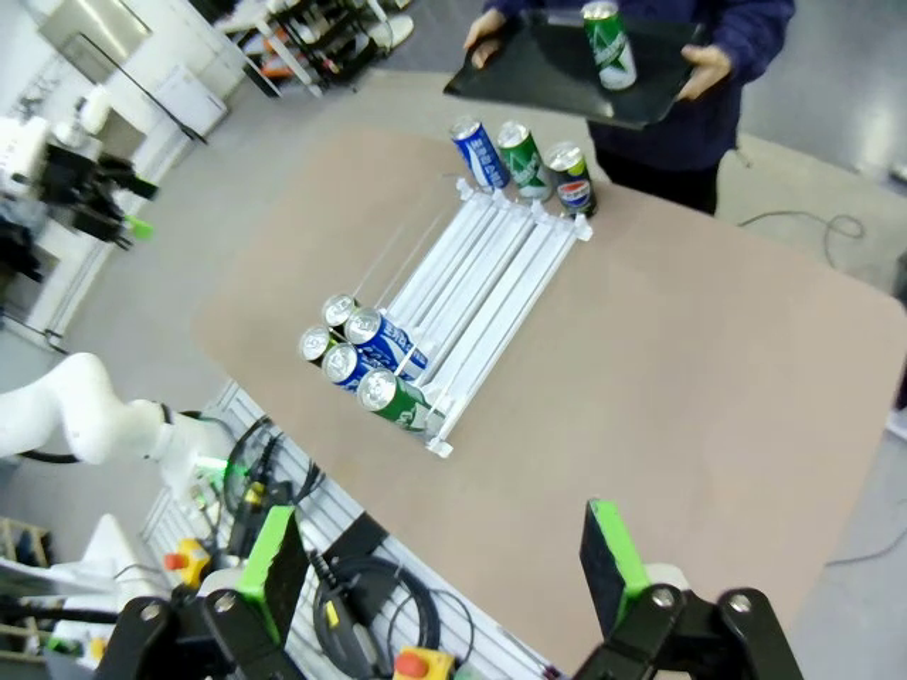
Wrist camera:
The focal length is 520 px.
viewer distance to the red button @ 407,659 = 24.7 in
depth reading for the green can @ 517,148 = 26.1 in
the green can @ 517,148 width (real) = 2.0 in
